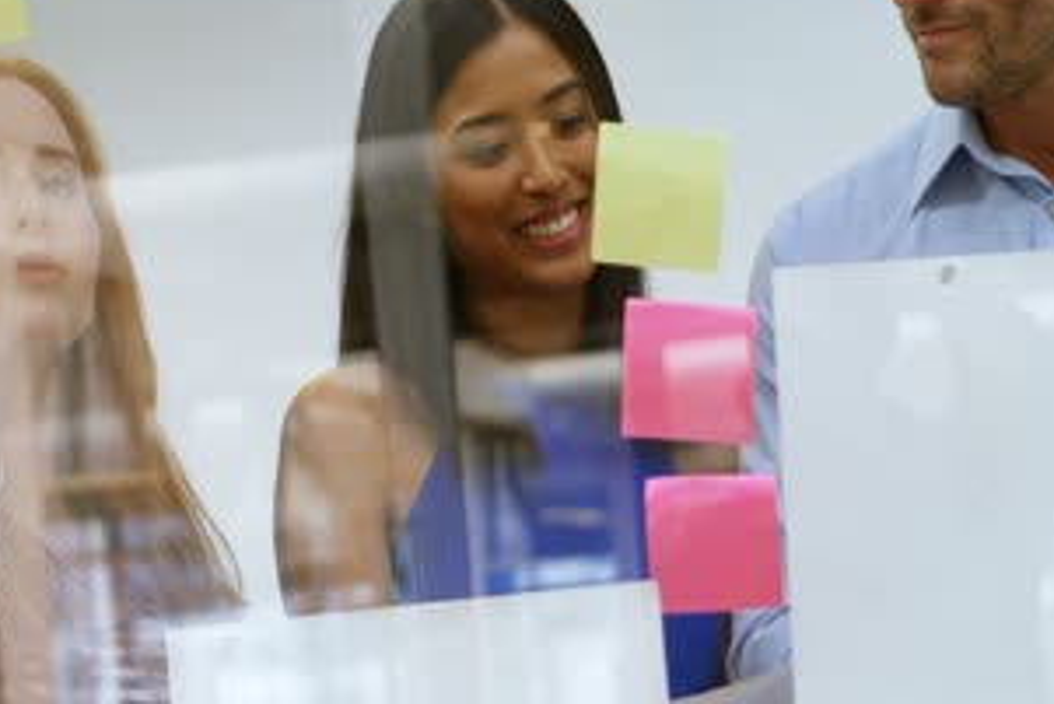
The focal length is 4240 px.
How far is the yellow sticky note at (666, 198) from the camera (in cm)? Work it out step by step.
Edges: (658, 127), (658, 269)
Real size ~ 8.2 cm
Apparent size = 269 - 127 = 142 px
Distance = focal length * real size / apparent size = 4240 * 8.2 / 142 = 244.8 cm
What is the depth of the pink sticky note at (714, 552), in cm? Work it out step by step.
Edges: (646, 545), (783, 546)
Real size ~ 7.8 cm
Apparent size = sqrt((783 - 646)**2 + (546 - 545)**2) = 137 px
Distance = focal length * real size / apparent size = 4240 * 7.8 / 137 = 241.4 cm
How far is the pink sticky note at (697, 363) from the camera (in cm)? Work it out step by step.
Edges: (688, 301), (688, 442)
Real size ~ 8.1 cm
Apparent size = 442 - 301 = 141 px
Distance = focal length * real size / apparent size = 4240 * 8.1 / 141 = 243.6 cm
